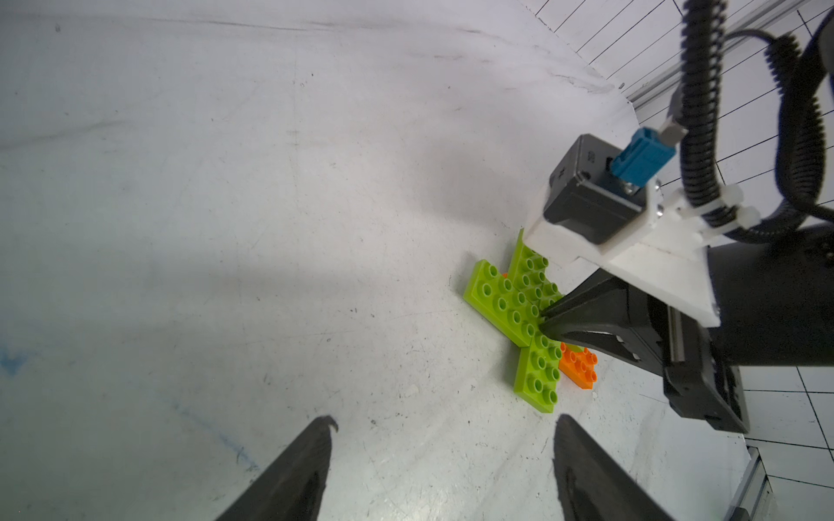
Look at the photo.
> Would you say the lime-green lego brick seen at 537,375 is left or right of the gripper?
right
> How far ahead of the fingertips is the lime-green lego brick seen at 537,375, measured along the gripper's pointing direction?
about 3.5 in
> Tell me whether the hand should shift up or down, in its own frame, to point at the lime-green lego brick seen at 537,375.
down
